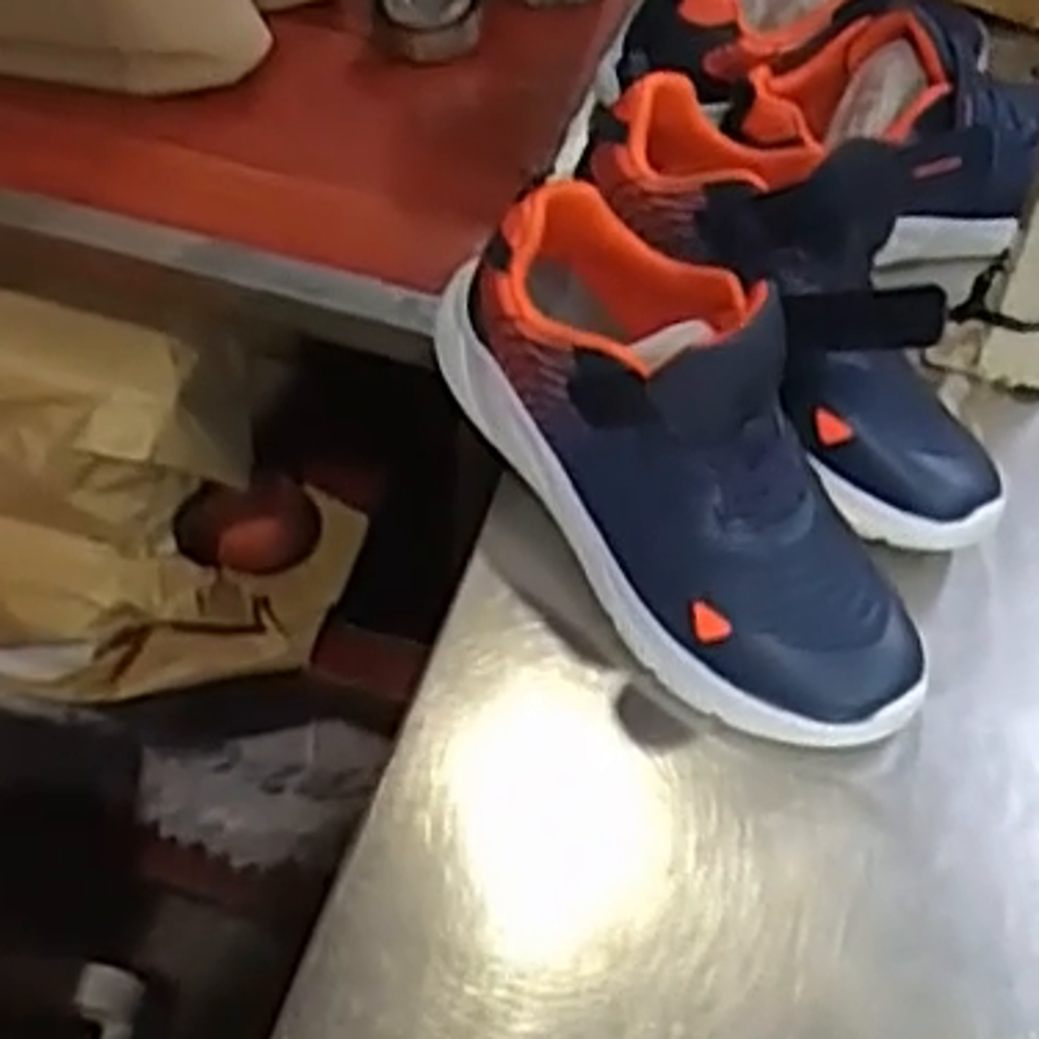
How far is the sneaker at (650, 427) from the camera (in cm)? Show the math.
Edge pixels: (516, 200), (888, 738)
Physical size parallel to the image plane: about 26.5 cm
Size in pixels = sqrt((888 - 516)^2 + (738 - 200)^2) = 654 px
Focal length: about 1570 px
Depth = focal length * physical size / size in pixels = 1570 * 26.5 / 654 = 63.6 cm
